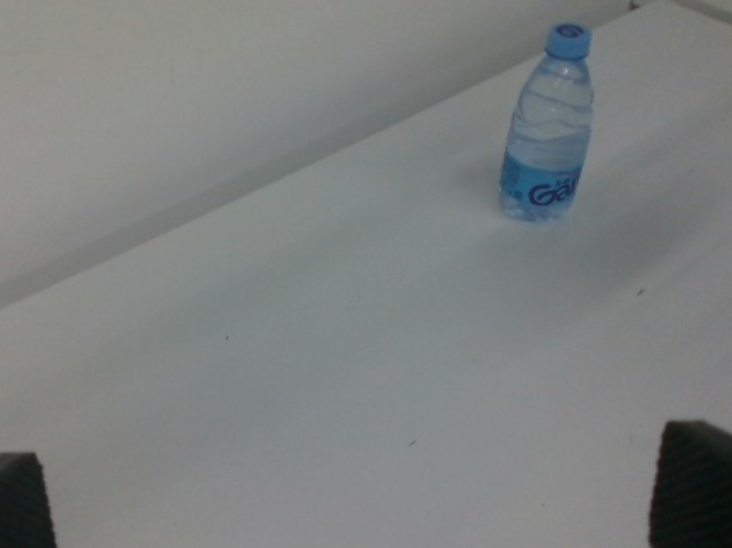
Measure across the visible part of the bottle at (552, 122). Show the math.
Physical size ~ 5.9 cm
Opposite edges: (512, 114), (589, 131)
Apparent size = sqrt((589 - 512)**2 + (131 - 114)**2) = 79 px
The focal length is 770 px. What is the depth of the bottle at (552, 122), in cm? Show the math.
Distance = focal length * physical size / apparent size = 770 * 5.9 / 79 = 57.5 cm
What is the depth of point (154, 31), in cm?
59.7
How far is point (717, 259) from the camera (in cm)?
59.7
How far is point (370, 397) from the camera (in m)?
0.527
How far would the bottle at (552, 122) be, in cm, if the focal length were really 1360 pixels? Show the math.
Distance = focal length * physical size / apparent size = 1360 * 5.9 / 79 = 101.6 cm
